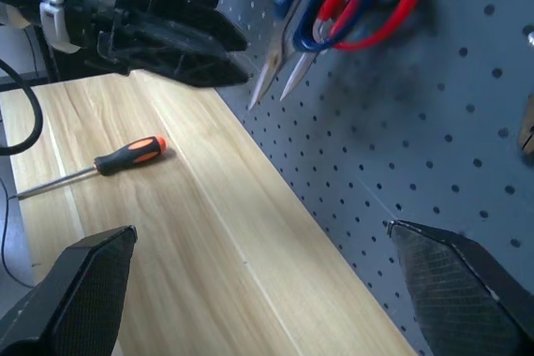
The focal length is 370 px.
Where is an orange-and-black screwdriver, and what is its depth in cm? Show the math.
Pixel: (141, 151)
Edges: (19, 198), (165, 141)
Span in the image = √((165 − 19)² + (198 − 141)²) = 157 px
Real span ≈ 17.3 cm
Distance from the camera = focal length × real span / span in the image = 370 × 17.3 / 157 = 40.8 cm
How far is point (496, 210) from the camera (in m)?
0.230
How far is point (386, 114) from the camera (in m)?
0.280
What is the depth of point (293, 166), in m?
0.425
